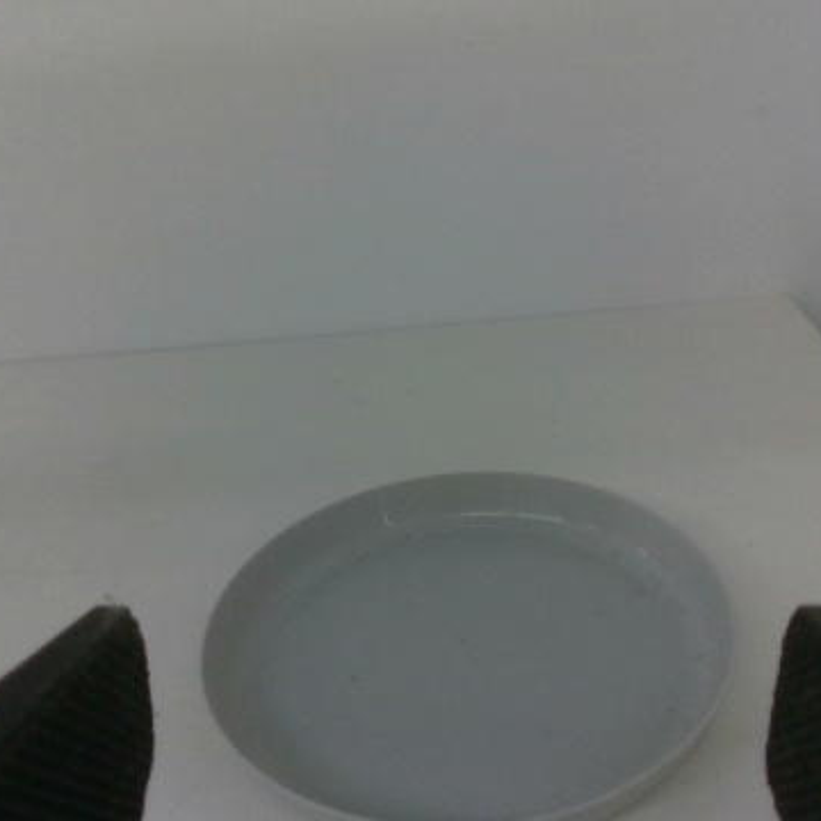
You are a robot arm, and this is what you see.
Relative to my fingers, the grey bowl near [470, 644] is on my right.
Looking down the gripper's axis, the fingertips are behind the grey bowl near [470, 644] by 223mm.
